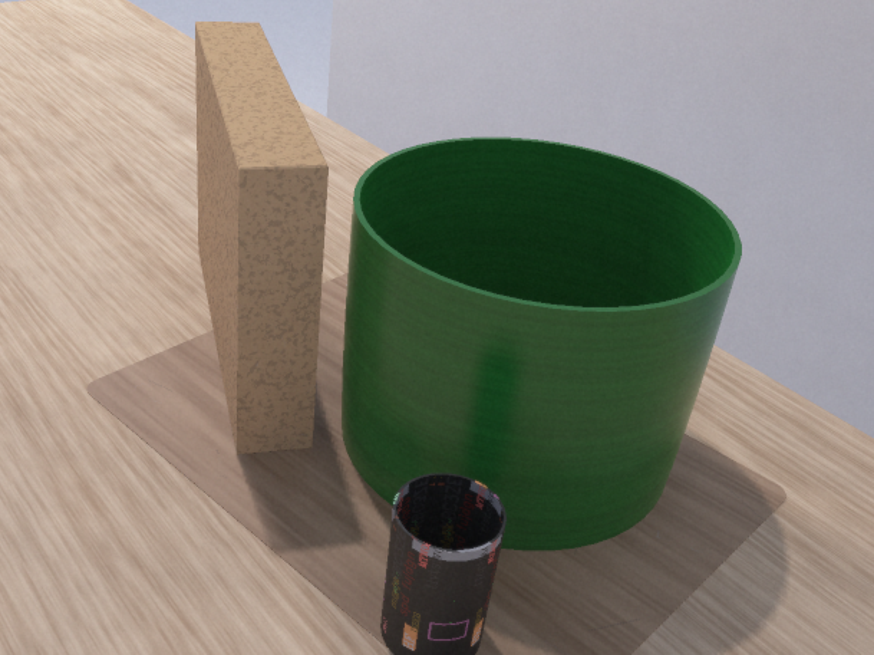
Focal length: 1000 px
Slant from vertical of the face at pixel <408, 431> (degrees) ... 1
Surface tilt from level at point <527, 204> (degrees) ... 90
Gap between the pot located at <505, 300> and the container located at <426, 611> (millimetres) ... 32
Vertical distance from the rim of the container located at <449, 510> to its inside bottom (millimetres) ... 61
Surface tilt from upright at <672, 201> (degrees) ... 0
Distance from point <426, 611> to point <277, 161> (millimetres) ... 192
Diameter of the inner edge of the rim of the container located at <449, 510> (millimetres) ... 41
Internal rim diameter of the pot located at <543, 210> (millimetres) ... 169
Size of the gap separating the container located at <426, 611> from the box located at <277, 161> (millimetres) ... 102
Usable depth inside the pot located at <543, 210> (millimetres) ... 128
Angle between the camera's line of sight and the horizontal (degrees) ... 32
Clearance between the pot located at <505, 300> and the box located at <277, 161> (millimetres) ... 14
